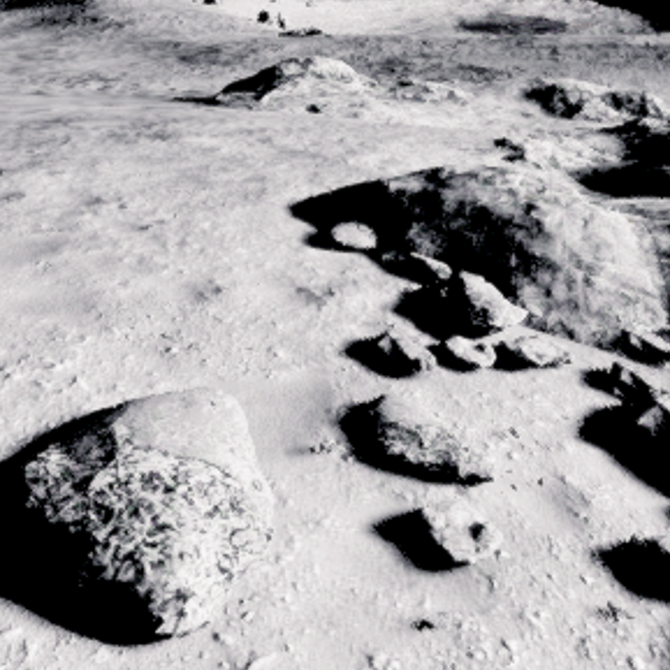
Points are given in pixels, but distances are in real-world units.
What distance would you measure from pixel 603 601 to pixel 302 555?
5.93 ft

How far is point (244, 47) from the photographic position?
8027 centimetres

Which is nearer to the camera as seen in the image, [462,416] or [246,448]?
[246,448]

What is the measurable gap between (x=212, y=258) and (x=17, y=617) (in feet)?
17.8

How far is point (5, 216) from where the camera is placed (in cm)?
927

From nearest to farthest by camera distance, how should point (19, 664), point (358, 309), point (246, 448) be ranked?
point (19, 664)
point (246, 448)
point (358, 309)

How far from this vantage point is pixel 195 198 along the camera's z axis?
1123 centimetres

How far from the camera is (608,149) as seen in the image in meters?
26.4

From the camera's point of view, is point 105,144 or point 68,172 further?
point 105,144

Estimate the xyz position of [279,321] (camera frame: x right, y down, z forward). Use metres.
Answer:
(-0.51, -0.13, 7.17)

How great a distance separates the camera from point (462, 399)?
6.32 meters

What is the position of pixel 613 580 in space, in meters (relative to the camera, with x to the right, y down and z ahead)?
(1.73, 1.52, 4.47)

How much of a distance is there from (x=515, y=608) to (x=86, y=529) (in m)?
2.36

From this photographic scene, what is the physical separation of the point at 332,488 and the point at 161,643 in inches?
63.1

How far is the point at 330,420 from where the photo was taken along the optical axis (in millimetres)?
5661

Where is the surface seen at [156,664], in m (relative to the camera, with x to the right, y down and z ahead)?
(-0.81, 1.51, 3.48)

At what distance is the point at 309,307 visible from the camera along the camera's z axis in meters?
7.61

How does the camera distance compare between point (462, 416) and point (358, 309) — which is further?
point (358, 309)

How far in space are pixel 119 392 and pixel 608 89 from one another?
38.2 m

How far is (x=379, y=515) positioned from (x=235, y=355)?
2234 millimetres

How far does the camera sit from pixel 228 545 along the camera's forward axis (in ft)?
13.2

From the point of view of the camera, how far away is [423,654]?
374cm

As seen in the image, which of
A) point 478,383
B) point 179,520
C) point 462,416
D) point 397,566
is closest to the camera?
point 179,520
